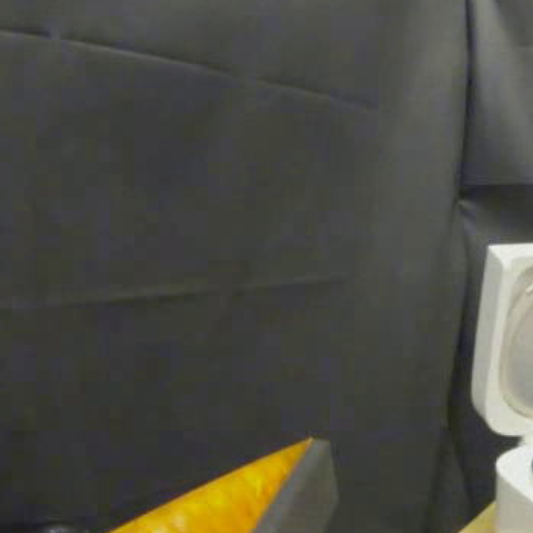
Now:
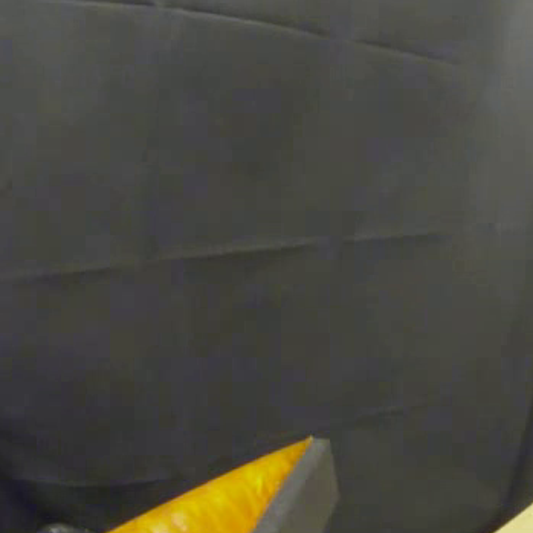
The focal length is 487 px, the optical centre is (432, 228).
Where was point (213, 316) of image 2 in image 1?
[102, 362]
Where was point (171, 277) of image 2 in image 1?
[60, 320]
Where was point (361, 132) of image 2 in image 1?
[255, 174]
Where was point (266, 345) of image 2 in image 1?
[157, 393]
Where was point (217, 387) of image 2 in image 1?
[110, 433]
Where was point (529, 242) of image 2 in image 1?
[430, 286]
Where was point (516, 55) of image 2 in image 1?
[425, 95]
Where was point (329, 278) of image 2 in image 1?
[219, 325]
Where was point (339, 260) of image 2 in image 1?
[230, 306]
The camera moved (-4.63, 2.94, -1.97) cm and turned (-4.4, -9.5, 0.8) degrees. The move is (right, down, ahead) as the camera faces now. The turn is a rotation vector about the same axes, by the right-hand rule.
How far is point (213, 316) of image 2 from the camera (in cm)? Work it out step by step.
Same point in image 1: (102, 362)
Lens distortion: too large to triangulate
Estimated depth ≈ 69.3 cm
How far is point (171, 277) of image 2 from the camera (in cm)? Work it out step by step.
Same point in image 1: (60, 320)
Lens distortion: too large to triangulate
Estimated depth ≈ 65.0 cm
